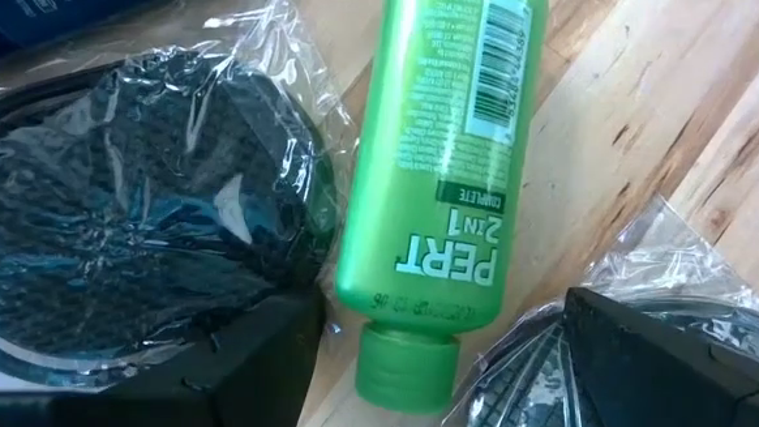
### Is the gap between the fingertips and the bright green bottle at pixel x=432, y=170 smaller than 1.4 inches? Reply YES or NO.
NO

